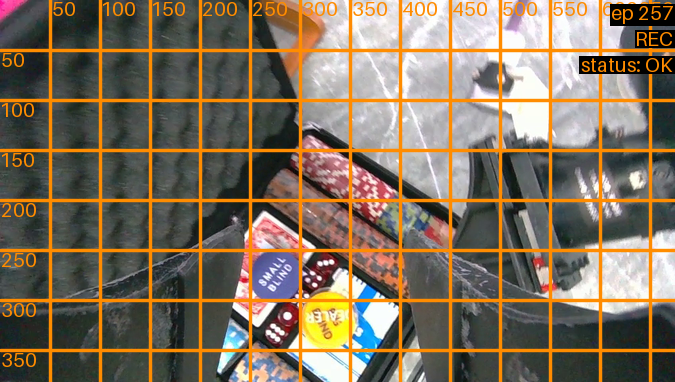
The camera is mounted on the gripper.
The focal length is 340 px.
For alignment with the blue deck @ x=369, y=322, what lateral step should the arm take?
right 1.4 inches
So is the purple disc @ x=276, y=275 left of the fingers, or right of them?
left
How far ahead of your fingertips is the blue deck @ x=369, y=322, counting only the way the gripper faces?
1.0 inches
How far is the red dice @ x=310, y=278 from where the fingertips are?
7.2 inches
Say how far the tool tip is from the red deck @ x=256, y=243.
7.9 inches
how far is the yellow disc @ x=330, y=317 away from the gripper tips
7.1 inches
